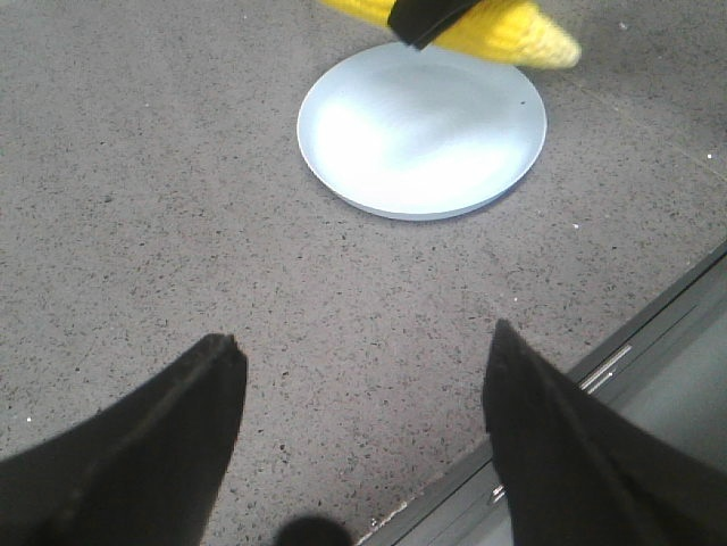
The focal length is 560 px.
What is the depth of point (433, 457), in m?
0.296
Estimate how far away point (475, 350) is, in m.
0.329
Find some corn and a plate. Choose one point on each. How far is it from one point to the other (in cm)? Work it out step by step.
Corn: pixel (501, 31), depth: about 34.0 cm
Plate: pixel (415, 135), depth: about 42.7 cm
Gap across the image: about 6.4 cm
Depth gap = 42.7 - 34.0 = 8.7 cm
Straight-line distance = sqrt(gap across the image^2 + depth gap^2) = sqrt(6.4^2 + 8.7^2) = 10.8 cm
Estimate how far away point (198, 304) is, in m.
0.362
